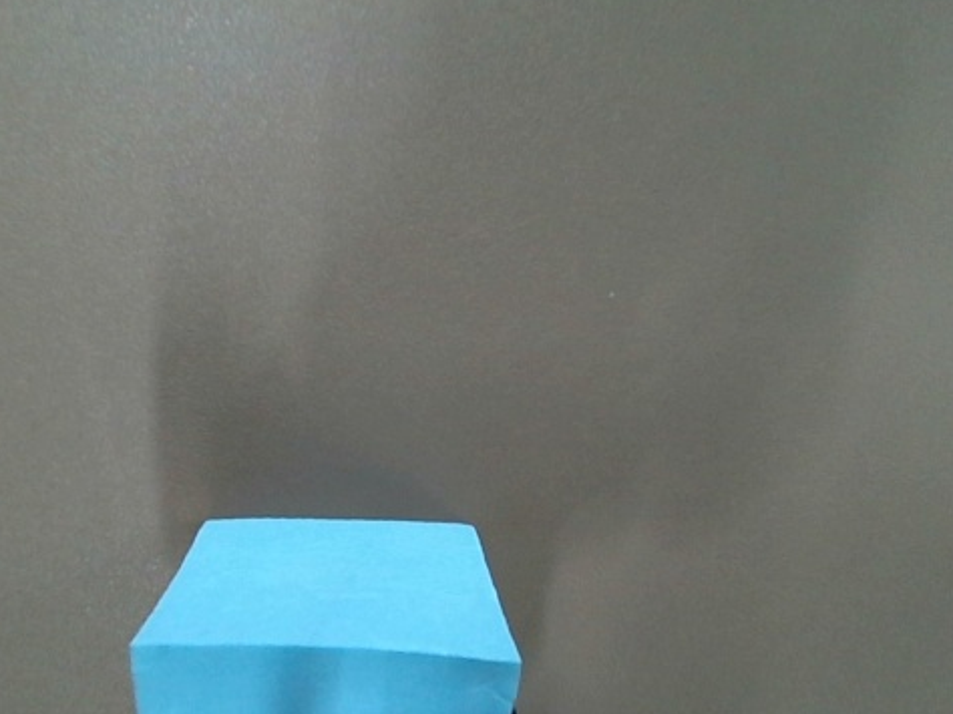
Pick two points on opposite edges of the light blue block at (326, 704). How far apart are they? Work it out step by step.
True size ≈ 5.8 cm
Opposite edges: (137, 704), (513, 704)
Apparent size = 513 − 137 = 376 px
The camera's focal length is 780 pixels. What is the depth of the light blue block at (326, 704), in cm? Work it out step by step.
Depth = focal length × true size ÷ apparent size = 780 × 5.8 ÷ 376 = 12.0 cm
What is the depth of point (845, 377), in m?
0.17
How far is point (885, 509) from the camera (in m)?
0.18
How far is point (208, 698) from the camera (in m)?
0.12
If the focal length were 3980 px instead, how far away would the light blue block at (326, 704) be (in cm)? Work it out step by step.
Depth = focal length × true size ÷ apparent size = 3980 × 5.8 ÷ 376 = 61.4 cm
